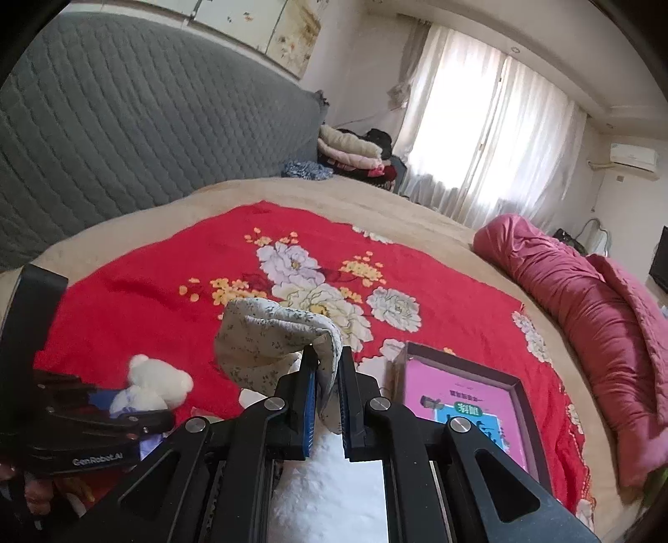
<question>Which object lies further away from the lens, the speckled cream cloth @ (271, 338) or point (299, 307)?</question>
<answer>Point (299, 307) is the more distant one.</answer>
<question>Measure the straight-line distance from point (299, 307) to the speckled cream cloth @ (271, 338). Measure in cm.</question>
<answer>Straight line: 26cm.</answer>
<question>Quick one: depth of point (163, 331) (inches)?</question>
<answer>10in or so.</answer>
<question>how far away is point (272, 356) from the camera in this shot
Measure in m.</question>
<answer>Point (272, 356) sits about 0.12m away.</answer>
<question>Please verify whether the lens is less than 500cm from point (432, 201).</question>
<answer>Yes.</answer>
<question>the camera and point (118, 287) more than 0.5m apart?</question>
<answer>No.</answer>
